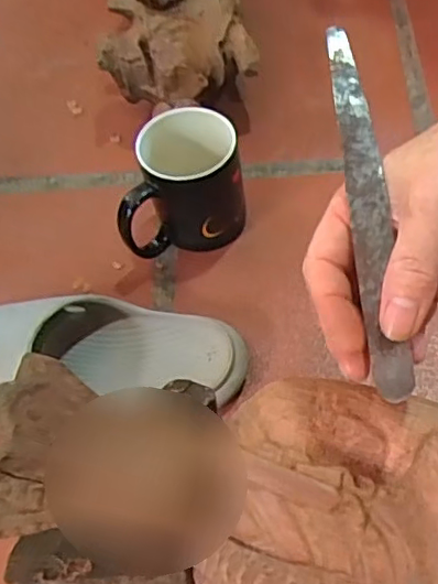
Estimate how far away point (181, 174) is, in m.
0.512
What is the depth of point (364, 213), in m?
0.290
